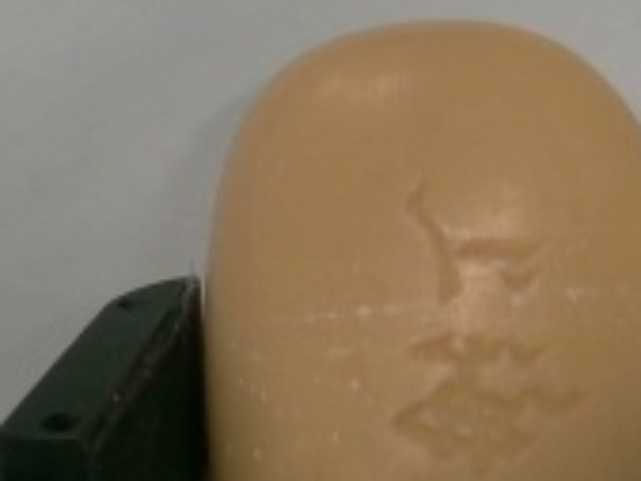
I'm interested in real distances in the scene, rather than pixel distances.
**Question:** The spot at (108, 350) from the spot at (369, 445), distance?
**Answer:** That's roughly 27 millimeters.

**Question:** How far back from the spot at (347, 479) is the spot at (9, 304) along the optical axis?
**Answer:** It's 44 millimeters farther away.

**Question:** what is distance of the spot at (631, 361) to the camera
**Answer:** Roughly 74 millimeters.

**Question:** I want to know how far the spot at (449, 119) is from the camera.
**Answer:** I'd estimate 86 millimeters.

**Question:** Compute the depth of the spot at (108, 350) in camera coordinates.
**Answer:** About 80 millimeters from the camera.

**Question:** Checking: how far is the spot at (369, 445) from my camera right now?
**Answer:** Somewhere near 71 millimeters.

